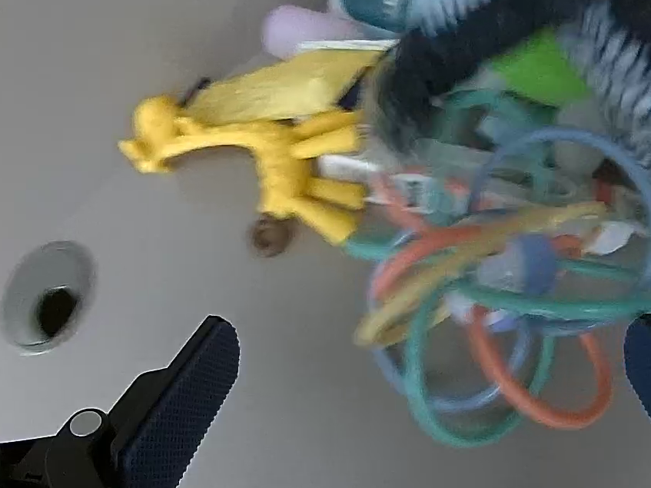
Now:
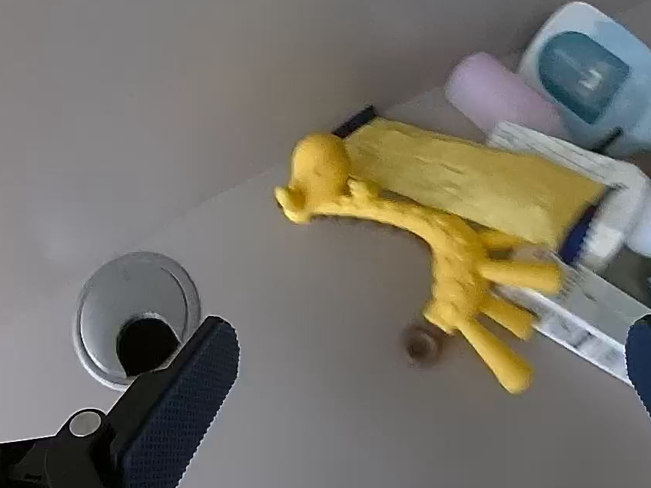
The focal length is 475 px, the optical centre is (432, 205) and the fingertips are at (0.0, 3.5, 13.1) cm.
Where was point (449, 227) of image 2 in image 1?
[260, 128]
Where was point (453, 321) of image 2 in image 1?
[282, 202]
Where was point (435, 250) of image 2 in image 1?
[254, 150]
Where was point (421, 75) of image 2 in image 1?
[242, 43]
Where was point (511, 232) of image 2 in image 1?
[308, 111]
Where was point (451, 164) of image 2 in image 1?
[258, 85]
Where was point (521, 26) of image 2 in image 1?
out of view
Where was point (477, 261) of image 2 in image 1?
[288, 145]
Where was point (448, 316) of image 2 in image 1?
[276, 198]
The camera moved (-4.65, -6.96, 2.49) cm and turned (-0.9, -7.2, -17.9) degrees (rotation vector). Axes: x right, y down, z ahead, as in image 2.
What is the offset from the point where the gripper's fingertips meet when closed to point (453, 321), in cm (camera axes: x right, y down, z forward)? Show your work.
In image 1: (282, 202)
Lens distortion: small
With the camera's turn undone = (282, 202) rotated by (0.9, 7.2, 17.9) degrees = (353, 159)
Parallax in y = 159 - 321 = -162 px
Pixels from centre = 159 - 205 = -46 px
Depth = (focal length × move down - pixels from centre × move ahead) / parallax = (475 × (-6.96) - (-46) × 2.49) / (-162) = (-3306 - (-114.54)) / (-162) = -3191.46 / (-162) = 19.7 cm
Right of the camera ≈ 0.9 cm
Down from the camera ≈ 5.0 cm
Offset = (right, down, depth) - fingertips = (0.9, 5.0, 19.7) - (0.0, 3.5, 13.1) = (0.9, 1.5, 6.6) cm
Would closing now pinch that exact spot? no
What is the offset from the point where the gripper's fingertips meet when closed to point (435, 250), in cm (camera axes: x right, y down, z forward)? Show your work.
In image 1: (254, 150)
Lens distortion: small
With the camera's turn undone = (254, 150) rotated by (0.9, 7.2, 17.9) degrees = (343, 103)
Parallax in y = 103 - 250 = -147 px
Pixels from centre = 103 - 205 = -102 px
Depth = (focal length × move down - pixels from centre × move ahead) / parallax = (475 × (-6.96) - (-102) × 2.49) / (-147) = (-3306 - (-253.98)) / (-147) = -3052.02 / (-147) = 20.8 cm
Right of the camera = (x - centre x) × depth / focal length = (435 - 432) × 20.8 / 475 = 0.1 cm
Down from the camera = (y - centre y) × depth / focal length = (250 - 205) × 20.8 / 475 = 2.0 cm
Offset = (right, down, depth) - fingertips = (0.1, 2.0, 20.8) - (0.0, 3.5, 13.1) = (0.1, -1.5, 7.7) cm
Would closing now pinch that exact spot? no
